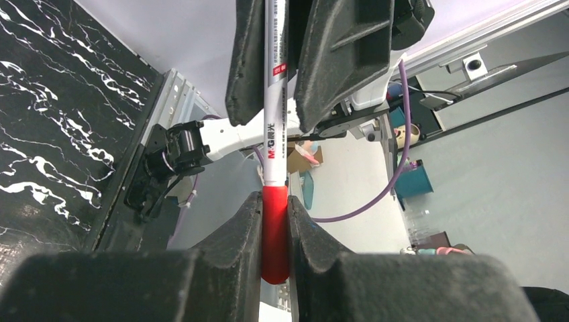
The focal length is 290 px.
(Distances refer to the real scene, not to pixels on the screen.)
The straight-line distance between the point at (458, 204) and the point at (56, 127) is 274 cm.
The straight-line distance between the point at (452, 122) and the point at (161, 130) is 299 cm.
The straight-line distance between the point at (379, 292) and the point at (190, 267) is 2 cm.
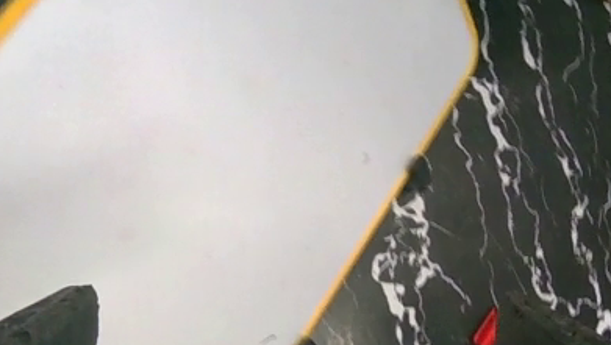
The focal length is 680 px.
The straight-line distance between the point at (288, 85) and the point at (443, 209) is 21 cm.
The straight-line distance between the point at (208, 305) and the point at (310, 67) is 14 cm.
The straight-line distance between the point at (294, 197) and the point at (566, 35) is 33 cm.
